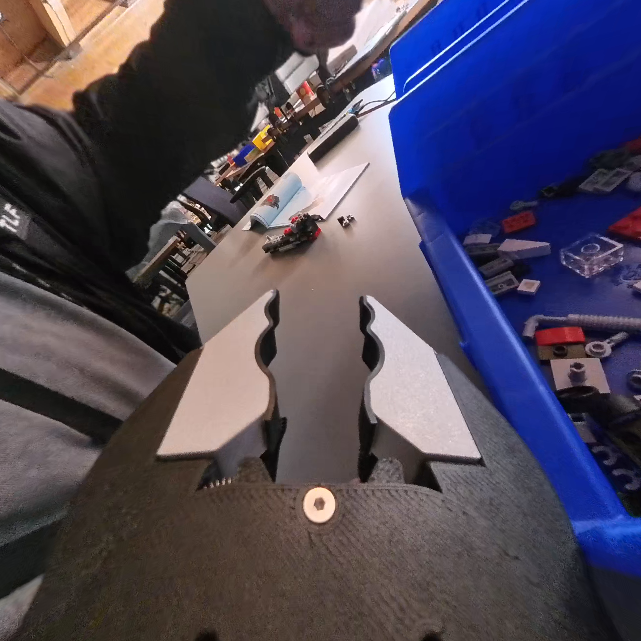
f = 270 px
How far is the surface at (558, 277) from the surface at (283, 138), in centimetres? Straight line: 217 cm.
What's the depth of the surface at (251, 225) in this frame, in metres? Its depth is about 0.63 m.
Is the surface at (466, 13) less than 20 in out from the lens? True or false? true
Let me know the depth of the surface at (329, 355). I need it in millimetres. Depth: 226 mm.
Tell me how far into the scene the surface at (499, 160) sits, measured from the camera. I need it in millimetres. It's roughly 177 mm from the lens.
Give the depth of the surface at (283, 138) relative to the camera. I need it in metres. Approximately 1.88 m.
